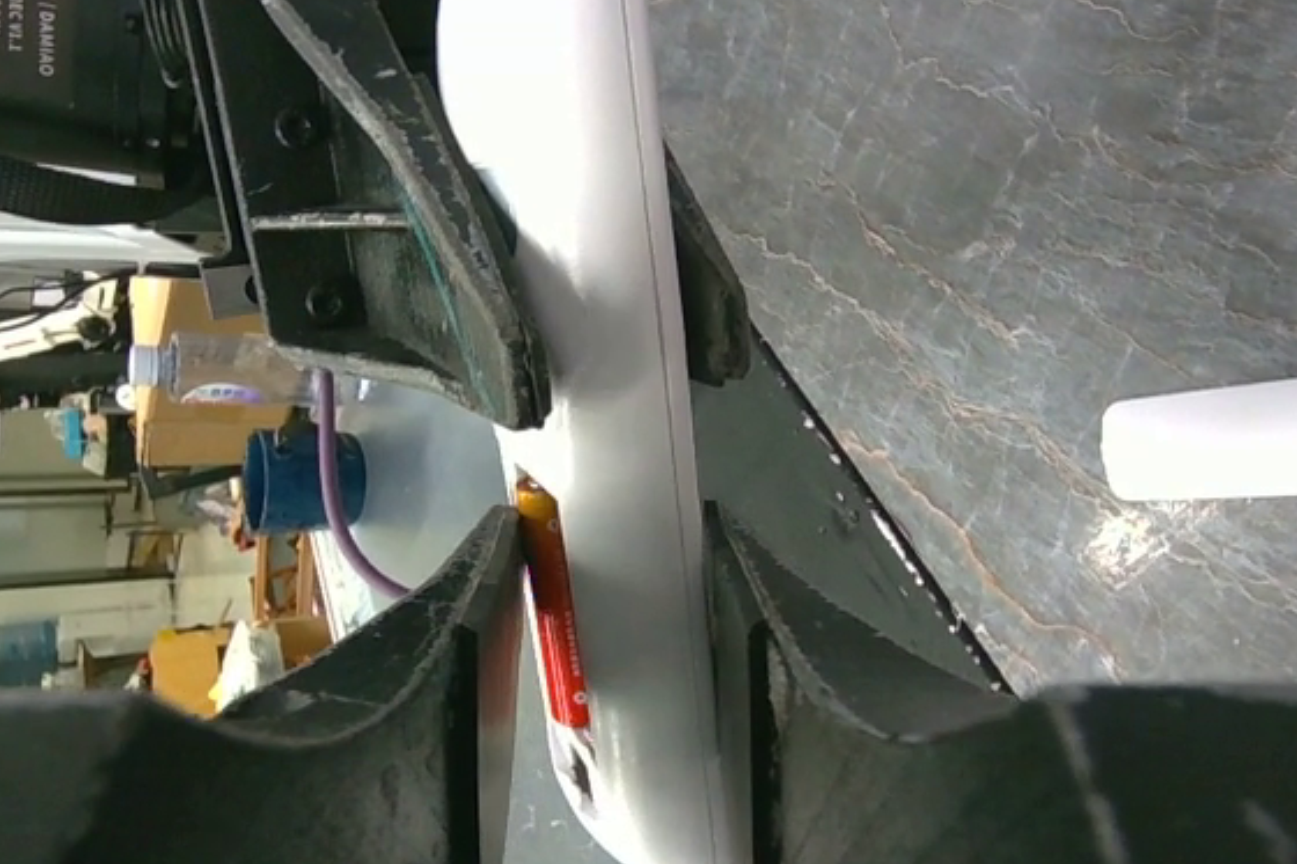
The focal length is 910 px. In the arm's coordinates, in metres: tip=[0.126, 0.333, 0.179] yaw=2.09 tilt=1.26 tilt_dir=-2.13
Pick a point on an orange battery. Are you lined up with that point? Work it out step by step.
Orange battery: pixel (545, 552)
Spot straight below the gripper: (1135, 509)
Error right in the image ≈ 0.010 m (as if seen from straight overhead; perspective puts the point's pixel left of the landing spot)
Error up in the image ≈ -0.005 m
Image right, in the arm's axes = (cos(yaw), sin(yaw)) = (cos(2.09), sin(2.09)) = (-0.496, 0.868)
Image up, in the arm's axes = (-sin(yaw), cos(yaw)) = (-0.868, -0.496)
Move = error right · image right + error up · image up = 0.010 · (-0.496, 0.868) + (-0.005) · (-0.868, -0.496) = (-0.001, 0.011) m
New position = tip + move = (0.126, 0.333) + (-0.001, 0.011) = (0.125, 0.344) m
Distance to move = √((-0.001)² + 0.011²) = 0.011 m
Lined up (within 0.02 m)? 0.011 < 0.02, so yes
